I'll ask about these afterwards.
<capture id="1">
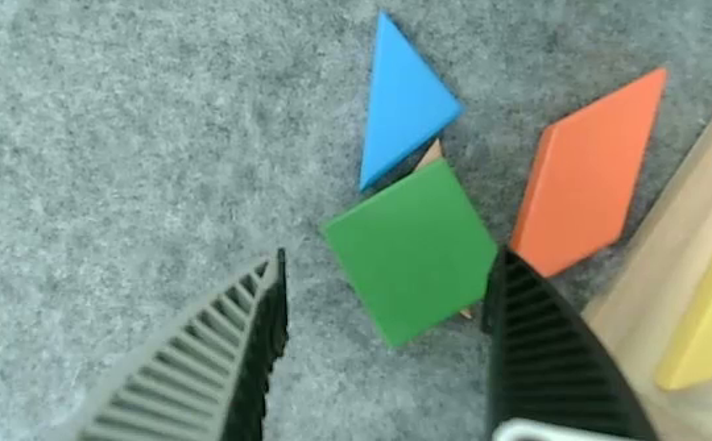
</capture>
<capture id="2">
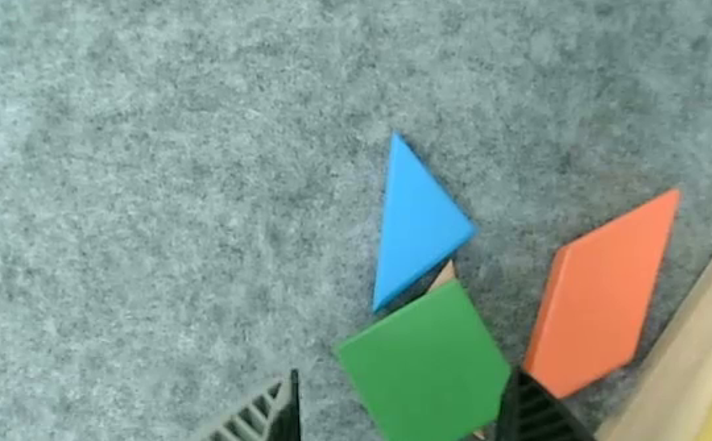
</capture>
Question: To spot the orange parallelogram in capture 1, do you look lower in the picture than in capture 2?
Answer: no

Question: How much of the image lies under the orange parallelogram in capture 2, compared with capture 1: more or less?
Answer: less

